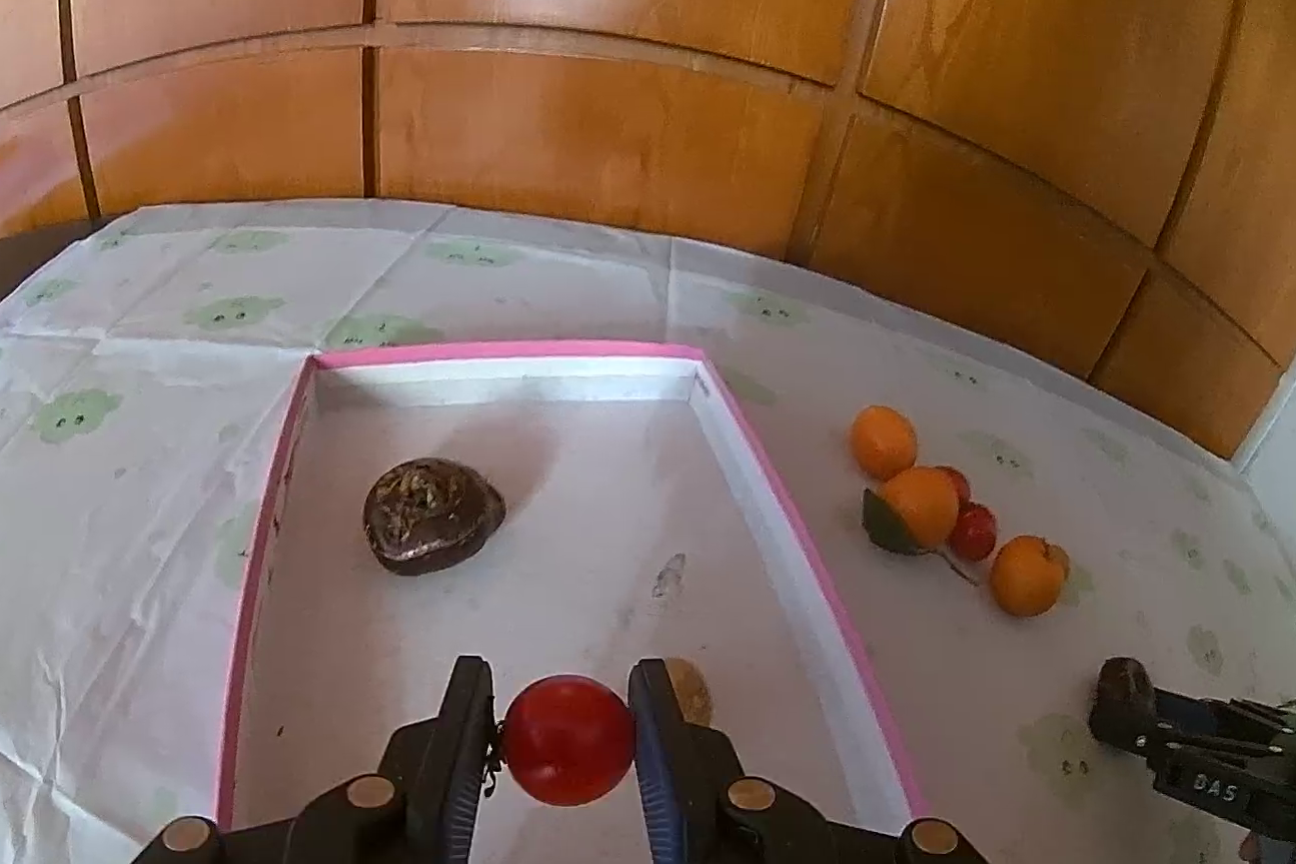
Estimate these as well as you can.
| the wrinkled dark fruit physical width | 1.9 inches |
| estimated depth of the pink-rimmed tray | 8.7 inches |
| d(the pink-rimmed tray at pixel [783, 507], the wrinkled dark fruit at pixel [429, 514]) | 5.1 inches |
